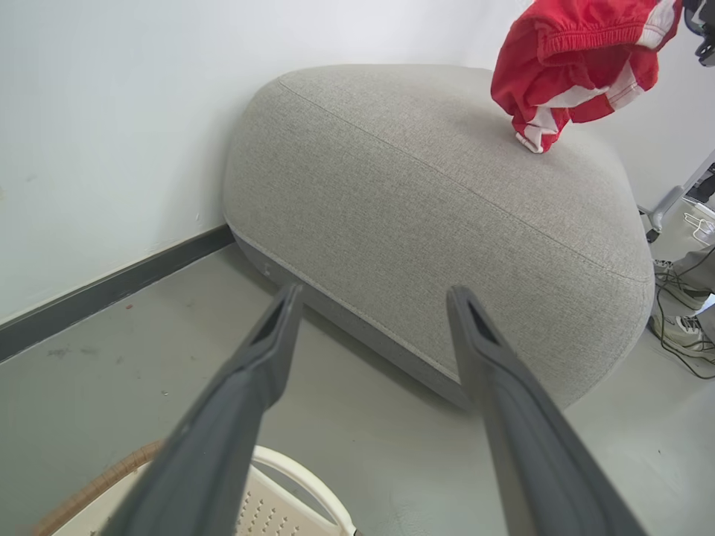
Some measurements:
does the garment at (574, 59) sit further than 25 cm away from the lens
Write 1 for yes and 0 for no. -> 1
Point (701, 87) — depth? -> The depth is 141.7 cm.
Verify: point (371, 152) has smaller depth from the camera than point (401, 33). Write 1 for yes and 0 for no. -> 1
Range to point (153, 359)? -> Estimated at 47.1 cm.
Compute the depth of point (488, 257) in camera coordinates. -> Approximately 38.2 cm.
